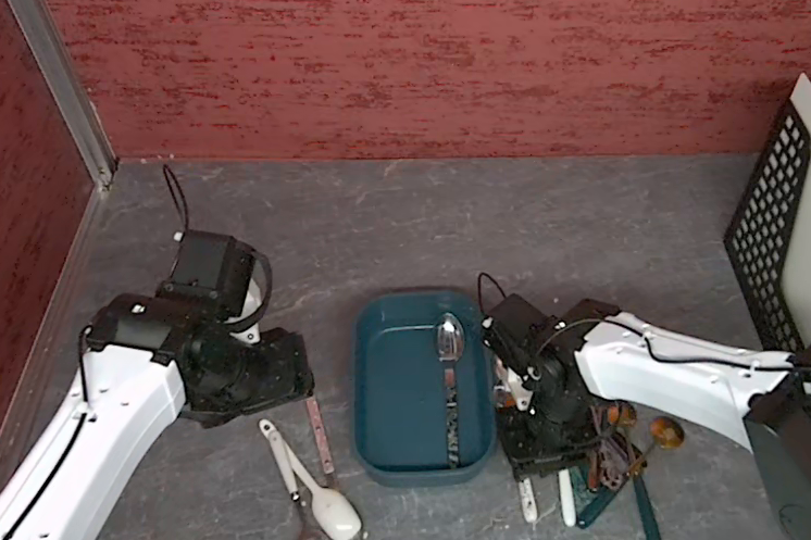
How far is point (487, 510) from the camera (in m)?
0.891
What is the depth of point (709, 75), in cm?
114.2
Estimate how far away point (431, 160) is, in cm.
125.3
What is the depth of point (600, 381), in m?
0.664
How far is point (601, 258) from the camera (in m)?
1.126
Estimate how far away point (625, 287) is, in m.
1.096
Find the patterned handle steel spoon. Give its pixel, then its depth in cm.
(449, 337), 100.5 cm
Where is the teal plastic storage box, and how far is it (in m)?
(398, 399), 0.964 m
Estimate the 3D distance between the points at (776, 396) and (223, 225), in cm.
84.1
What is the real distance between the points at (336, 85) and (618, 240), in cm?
46.8
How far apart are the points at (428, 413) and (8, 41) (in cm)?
71.5
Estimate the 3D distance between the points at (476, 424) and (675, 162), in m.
0.552
